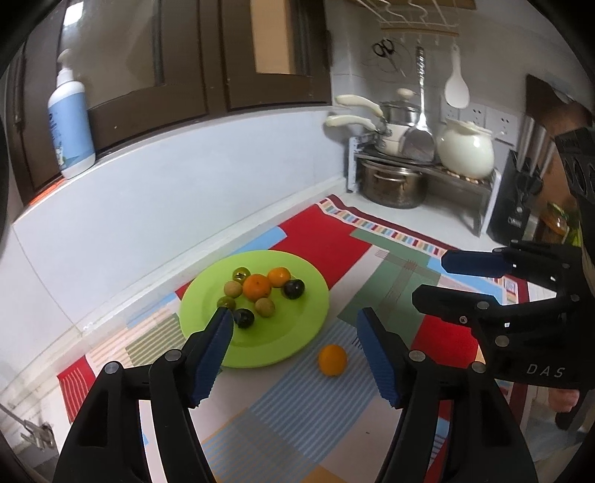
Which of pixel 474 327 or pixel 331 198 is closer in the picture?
pixel 474 327

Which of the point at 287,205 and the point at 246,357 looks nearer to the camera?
the point at 246,357

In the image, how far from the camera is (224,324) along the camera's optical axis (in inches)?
4.06

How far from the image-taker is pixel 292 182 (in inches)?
19.15

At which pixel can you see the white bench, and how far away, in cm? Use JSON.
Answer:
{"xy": [439, 226], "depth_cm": 47.7}

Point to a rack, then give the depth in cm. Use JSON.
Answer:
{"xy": [463, 182], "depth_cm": 39.6}

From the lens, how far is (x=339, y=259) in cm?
40.3

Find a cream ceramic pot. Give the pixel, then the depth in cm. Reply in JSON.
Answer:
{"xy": [466, 150], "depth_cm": 35.6}

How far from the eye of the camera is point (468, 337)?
0.240m

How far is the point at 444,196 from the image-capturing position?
614 millimetres

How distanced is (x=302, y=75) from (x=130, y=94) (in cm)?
41.3

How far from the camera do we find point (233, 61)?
31.4cm

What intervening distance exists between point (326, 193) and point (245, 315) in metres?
0.398

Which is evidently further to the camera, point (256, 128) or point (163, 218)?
point (256, 128)

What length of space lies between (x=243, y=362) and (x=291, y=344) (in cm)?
6.1

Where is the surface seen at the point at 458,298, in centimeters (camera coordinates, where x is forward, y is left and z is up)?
(9.6, -8.6, -2.4)

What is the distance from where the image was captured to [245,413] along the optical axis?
20.0 centimetres

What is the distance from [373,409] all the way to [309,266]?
231 mm

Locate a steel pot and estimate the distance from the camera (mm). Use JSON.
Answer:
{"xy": [394, 183], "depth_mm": 510}

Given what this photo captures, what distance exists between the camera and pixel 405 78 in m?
0.434

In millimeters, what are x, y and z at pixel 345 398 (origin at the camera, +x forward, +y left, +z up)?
(210, -55, -160)
